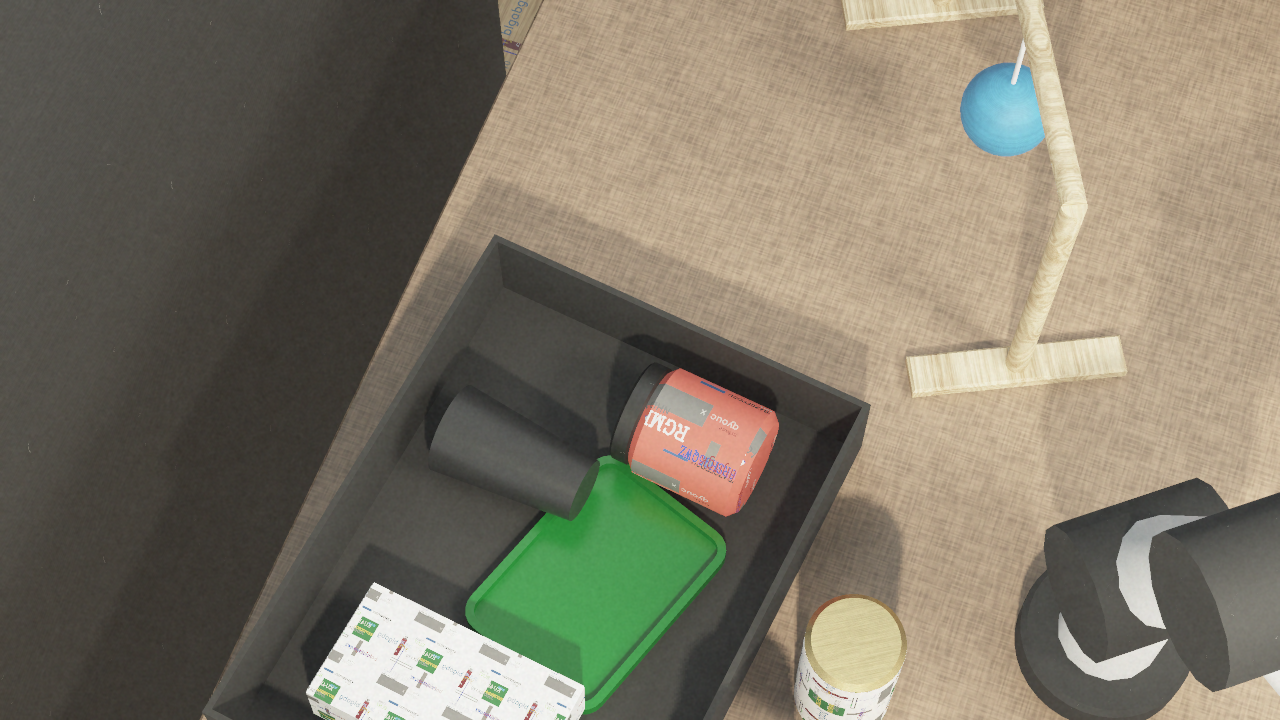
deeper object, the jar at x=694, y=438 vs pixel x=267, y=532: pixel x=267, y=532
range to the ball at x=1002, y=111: 1.50 m
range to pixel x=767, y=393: 1.55 m
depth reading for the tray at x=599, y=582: 1.51 m
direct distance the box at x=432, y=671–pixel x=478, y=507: 0.15 m
